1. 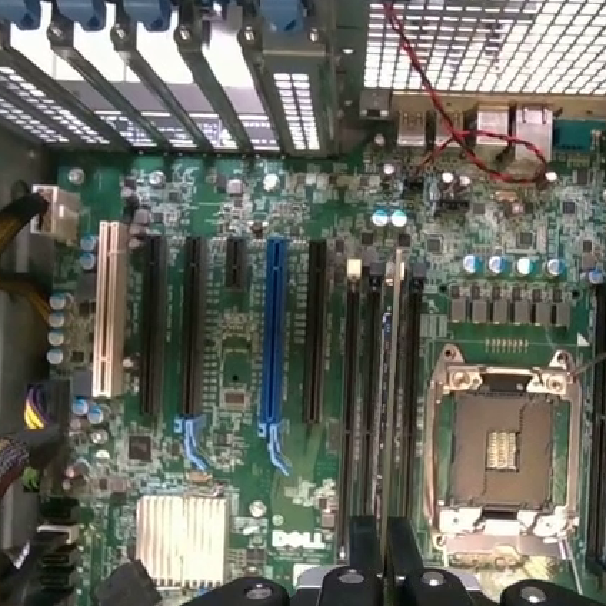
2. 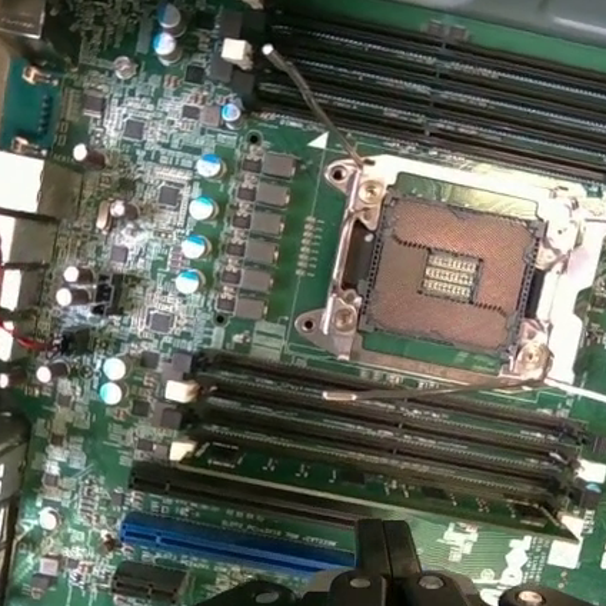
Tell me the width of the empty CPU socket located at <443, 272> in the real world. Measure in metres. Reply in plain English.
Probably around 0.058 m.
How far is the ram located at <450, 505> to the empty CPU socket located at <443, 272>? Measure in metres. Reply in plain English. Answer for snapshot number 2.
About 0.083 m, straight-line.
